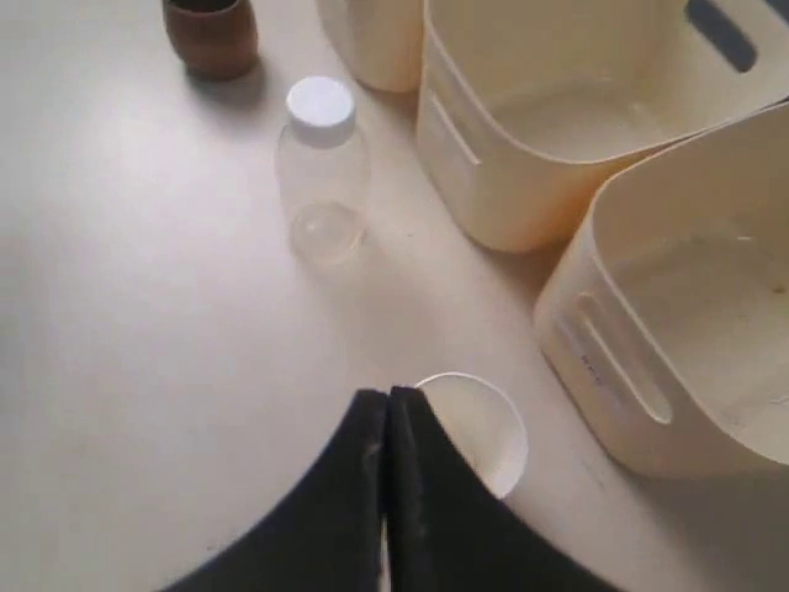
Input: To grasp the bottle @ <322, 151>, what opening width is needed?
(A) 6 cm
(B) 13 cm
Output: (A)
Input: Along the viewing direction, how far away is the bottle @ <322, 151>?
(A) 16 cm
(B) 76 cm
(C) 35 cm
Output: (C)
